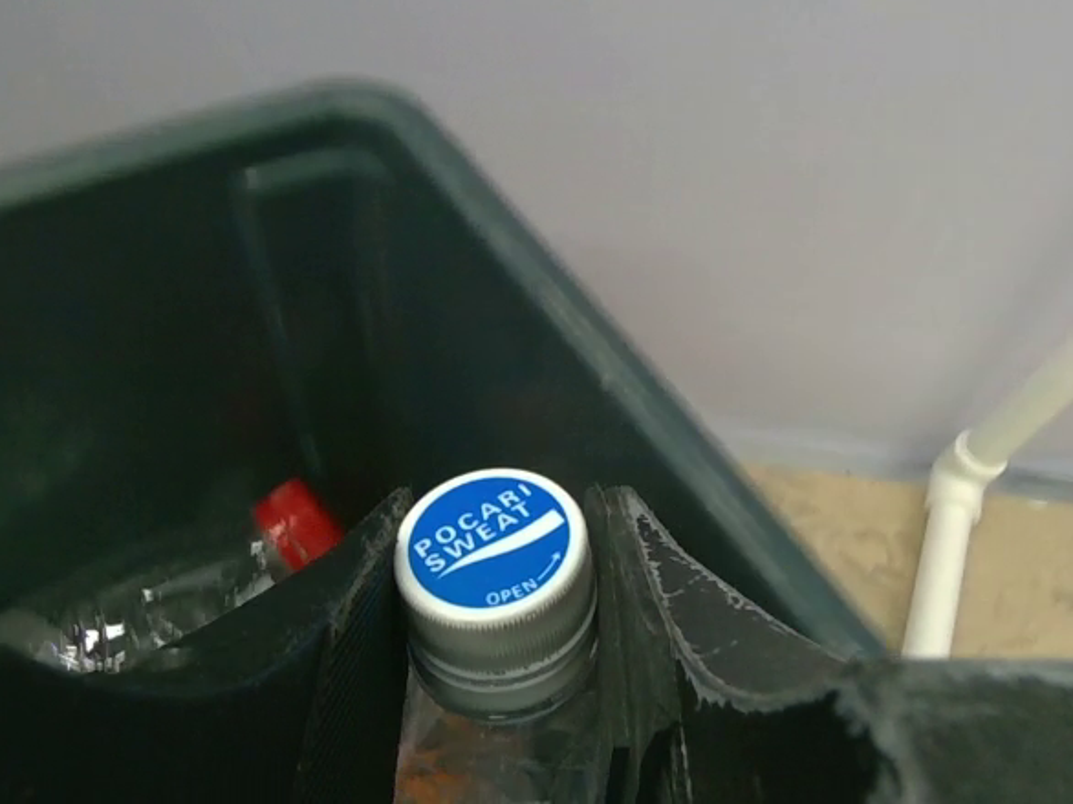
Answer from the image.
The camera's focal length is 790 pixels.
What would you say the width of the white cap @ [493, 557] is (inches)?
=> 1.0 in.
